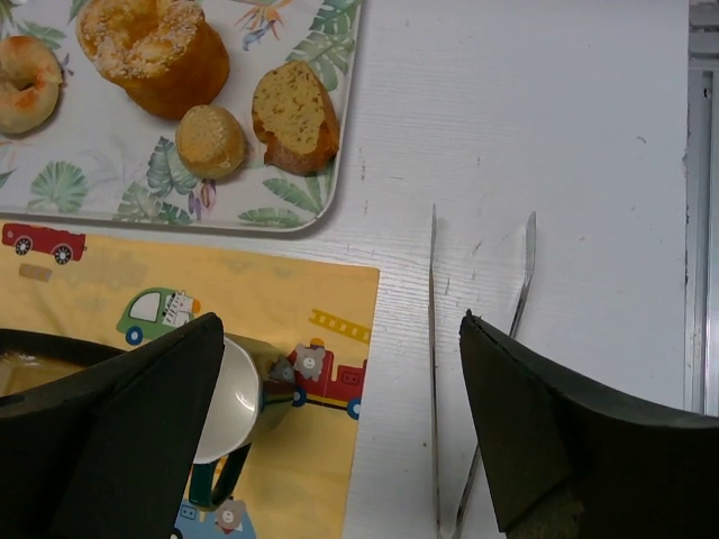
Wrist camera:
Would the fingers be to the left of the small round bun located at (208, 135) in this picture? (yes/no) no
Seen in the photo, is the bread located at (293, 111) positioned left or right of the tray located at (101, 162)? right
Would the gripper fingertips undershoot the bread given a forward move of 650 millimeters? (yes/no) no
